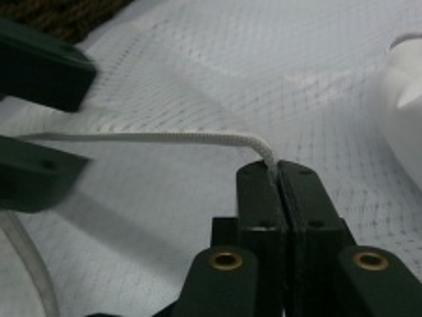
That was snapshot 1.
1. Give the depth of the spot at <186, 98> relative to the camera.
21.1 centimetres.
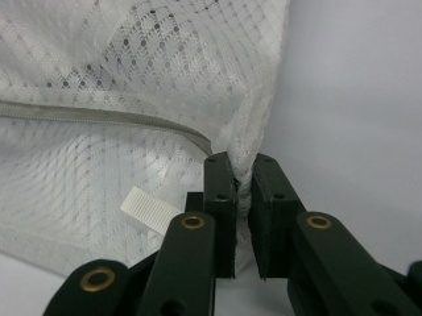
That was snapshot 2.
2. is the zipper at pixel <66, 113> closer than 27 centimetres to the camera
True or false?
True.
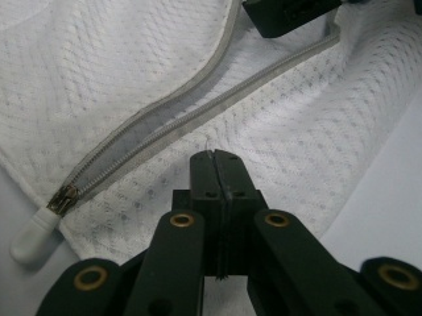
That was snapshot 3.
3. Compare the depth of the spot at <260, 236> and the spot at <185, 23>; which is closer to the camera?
The spot at <260, 236>.
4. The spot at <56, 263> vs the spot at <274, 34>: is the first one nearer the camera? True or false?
True.
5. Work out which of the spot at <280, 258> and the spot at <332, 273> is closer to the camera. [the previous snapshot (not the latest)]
The spot at <332, 273>.
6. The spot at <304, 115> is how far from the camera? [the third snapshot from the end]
19.3 centimetres.
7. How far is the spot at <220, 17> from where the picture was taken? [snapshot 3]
16.4 centimetres.
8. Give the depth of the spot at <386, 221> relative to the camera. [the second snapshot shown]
10.3 centimetres.
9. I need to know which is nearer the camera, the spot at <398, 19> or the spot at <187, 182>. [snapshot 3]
The spot at <187, 182>.
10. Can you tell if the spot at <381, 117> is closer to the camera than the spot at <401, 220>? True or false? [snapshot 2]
False.
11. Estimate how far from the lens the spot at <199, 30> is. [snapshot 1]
25.0 centimetres.
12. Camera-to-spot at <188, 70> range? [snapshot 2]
11.7 centimetres.
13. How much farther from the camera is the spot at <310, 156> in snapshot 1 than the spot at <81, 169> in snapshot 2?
4.5 centimetres.
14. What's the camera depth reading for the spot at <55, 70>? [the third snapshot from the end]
15.2 centimetres.
